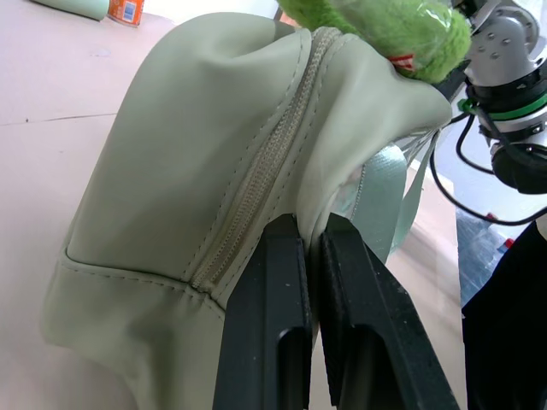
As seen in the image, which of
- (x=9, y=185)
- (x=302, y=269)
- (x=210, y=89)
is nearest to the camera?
(x=302, y=269)

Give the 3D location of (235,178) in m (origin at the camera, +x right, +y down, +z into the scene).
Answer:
(-0.012, -0.008, 0.102)

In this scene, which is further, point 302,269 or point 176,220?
point 176,220

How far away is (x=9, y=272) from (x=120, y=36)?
0.498 m

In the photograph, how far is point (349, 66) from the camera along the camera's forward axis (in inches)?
3.82

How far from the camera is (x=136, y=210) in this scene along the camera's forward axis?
0.327 ft

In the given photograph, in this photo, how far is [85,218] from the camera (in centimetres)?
10.0

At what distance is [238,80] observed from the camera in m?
0.094

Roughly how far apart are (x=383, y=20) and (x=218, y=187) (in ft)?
0.243

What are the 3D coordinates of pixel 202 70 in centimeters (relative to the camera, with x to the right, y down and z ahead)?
(-2.0, -3.8, 9.4)

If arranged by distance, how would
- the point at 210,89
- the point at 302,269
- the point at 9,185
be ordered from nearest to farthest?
the point at 302,269 < the point at 210,89 < the point at 9,185

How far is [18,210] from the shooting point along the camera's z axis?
7.65 inches

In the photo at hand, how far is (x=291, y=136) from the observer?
98 millimetres

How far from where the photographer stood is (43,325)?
0.128 metres

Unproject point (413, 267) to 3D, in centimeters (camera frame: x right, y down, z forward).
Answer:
(14.9, 6.7, 36.0)

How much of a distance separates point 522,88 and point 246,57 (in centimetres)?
29.7

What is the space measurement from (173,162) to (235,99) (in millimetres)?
26

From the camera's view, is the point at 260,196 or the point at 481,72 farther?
the point at 481,72

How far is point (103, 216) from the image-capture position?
0.099 metres

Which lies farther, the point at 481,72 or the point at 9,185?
the point at 481,72

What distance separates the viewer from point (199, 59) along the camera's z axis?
94 mm

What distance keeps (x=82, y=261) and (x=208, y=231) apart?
0.136 ft

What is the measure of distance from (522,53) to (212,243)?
0.303 metres
